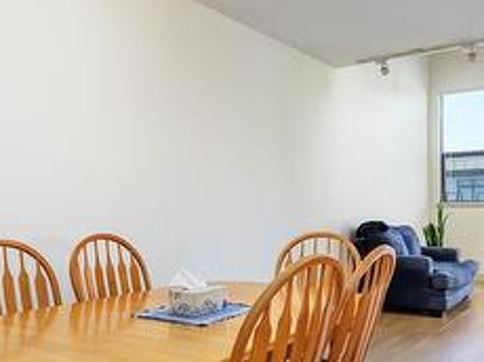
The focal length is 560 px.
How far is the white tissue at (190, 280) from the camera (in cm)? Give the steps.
Edges: (170, 279), (208, 285)
Actual span ~ 13.9 cm
Span in the image = sqrt((208 - 170)**2 + (285 - 279)**2) = 38 px
Depth = focal length * actual span / span in the image = 560 * 13.9 / 38 = 204.8 cm
